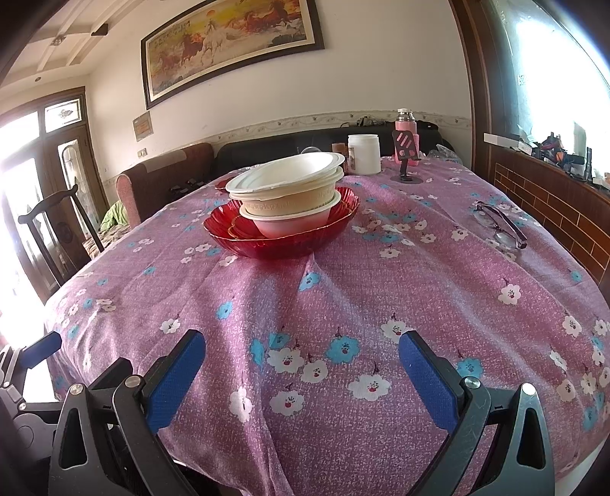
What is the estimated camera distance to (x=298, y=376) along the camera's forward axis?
0.459ft

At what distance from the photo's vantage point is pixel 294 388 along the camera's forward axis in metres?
0.131

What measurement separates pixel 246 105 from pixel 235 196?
193.1 cm

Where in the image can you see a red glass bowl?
(282, 239)

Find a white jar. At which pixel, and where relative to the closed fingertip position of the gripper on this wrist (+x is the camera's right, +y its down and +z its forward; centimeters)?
(364, 155), offset (16.1, -31.2, 41.0)

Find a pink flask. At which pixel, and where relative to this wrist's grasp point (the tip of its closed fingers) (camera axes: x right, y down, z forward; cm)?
[406, 126], offset (31.2, -44.2, 43.0)

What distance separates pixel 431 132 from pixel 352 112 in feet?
2.065

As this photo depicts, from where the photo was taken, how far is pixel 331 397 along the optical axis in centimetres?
12.2

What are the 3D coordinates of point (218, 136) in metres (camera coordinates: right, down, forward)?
(-0.764, -1.165, 1.845)

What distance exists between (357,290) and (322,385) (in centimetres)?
10.0

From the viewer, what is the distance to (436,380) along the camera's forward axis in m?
0.066

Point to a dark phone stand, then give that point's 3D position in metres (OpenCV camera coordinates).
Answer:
(406, 153), at (0.250, -0.260, 0.472)

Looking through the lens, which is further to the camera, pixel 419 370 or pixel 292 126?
pixel 292 126

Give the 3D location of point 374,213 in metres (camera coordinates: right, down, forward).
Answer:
(0.113, -0.076, 0.344)

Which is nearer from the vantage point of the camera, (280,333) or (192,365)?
(192,365)

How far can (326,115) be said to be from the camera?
1.587 m

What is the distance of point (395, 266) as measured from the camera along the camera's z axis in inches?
8.99

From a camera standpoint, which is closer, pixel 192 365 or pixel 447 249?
pixel 192 365

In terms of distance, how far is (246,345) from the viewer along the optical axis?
143 millimetres

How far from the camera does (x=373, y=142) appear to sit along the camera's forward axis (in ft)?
1.718

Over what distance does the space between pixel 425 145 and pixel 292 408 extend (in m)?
1.762
